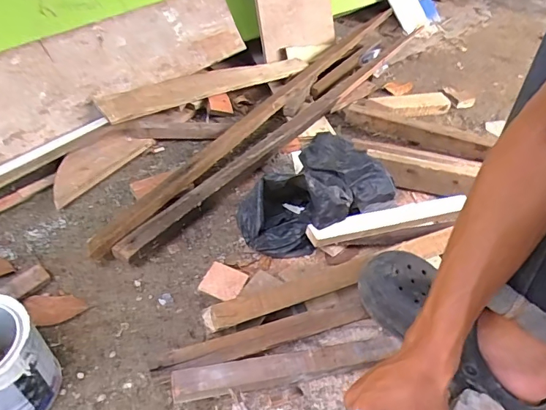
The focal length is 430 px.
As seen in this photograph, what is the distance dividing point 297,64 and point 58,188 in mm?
704

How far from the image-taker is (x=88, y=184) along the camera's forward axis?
2.502ft

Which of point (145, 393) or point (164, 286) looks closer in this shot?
point (145, 393)

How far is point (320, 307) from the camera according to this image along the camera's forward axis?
23.99 inches

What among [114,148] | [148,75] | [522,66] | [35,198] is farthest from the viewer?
[522,66]

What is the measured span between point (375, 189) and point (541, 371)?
34.9cm

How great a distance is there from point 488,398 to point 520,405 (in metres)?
0.051

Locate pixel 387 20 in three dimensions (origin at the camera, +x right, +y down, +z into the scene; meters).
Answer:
(0.414, -0.665, 1.559)

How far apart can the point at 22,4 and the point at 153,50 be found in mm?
245

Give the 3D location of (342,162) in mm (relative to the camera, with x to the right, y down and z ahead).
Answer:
(122, -75, 756)

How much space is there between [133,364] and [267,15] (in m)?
0.914

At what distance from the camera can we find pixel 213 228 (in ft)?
2.480

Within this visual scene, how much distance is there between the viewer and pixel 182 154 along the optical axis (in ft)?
2.895

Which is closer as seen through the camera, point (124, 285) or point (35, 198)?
point (124, 285)

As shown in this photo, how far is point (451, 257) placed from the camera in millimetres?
402

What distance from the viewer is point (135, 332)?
23.26 inches

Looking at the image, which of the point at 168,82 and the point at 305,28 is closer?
the point at 168,82

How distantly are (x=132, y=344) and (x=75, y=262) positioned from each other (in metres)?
0.171

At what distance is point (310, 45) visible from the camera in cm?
124.8

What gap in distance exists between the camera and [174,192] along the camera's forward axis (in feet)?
2.435

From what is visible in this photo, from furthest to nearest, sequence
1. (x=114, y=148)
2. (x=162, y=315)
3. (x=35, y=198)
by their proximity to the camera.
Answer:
(x=114, y=148) → (x=35, y=198) → (x=162, y=315)

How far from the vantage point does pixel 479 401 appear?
0.505 metres

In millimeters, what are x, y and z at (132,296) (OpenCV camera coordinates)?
(-206, 135, 635)
